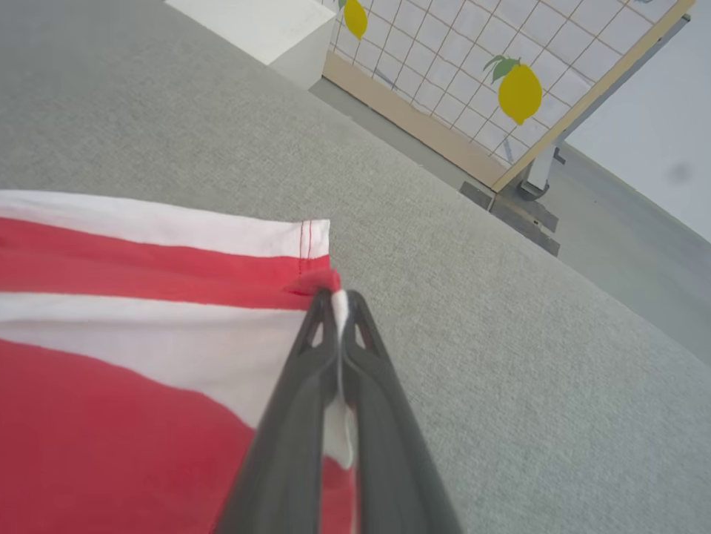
### distance from camera to the garment at 36,386?
Roughly 14.0 centimetres.

### How far does the camera sit from pixel 139,83?
Roughly 23.7 centimetres.

### Depth of the lemon-patterned screen at 518,90 from the viewer?
Roughly 64.1 centimetres.

### Measure the straight-line distance from the garment at 36,386 to pixel 466,64.
Roughly 72.4 centimetres.

